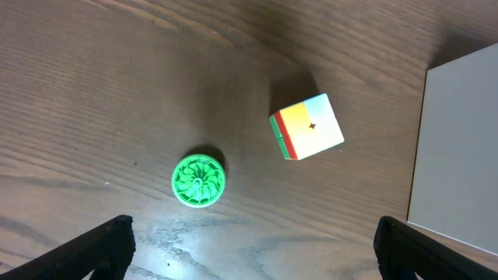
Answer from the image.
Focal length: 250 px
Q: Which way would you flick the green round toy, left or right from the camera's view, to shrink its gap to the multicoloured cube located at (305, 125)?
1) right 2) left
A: 1
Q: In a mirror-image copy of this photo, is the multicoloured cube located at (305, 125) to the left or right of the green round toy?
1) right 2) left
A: 2
